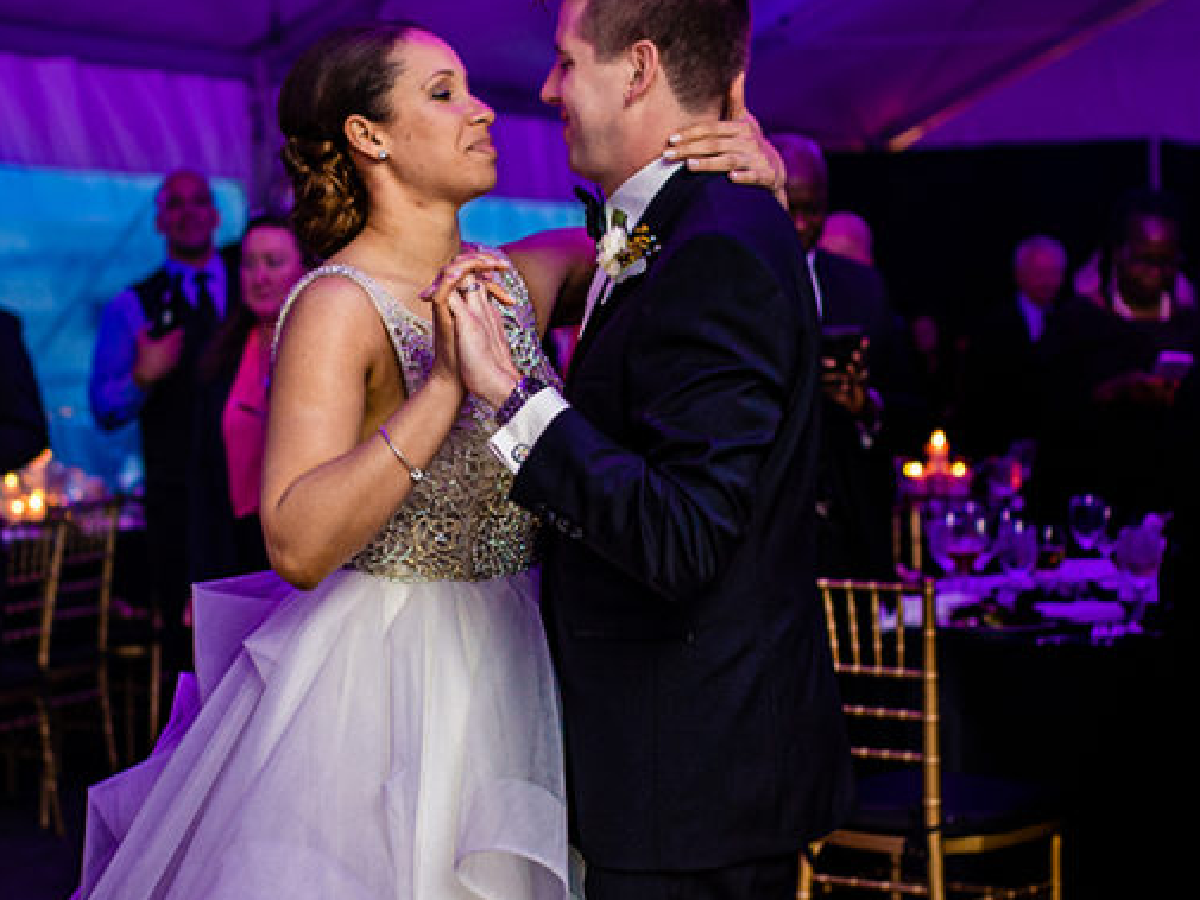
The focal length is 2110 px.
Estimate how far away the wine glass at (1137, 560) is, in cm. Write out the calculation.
Endpoints: (1155, 512), (1133, 622)
Physical size ~ 26.2 cm
Size in pixels = sqrt((1155 - 1133)**2 + (622 - 512)**2) = 112 px
Distance = focal length * physical size / size in pixels = 2110 * 26.2 / 112 = 493.6 cm
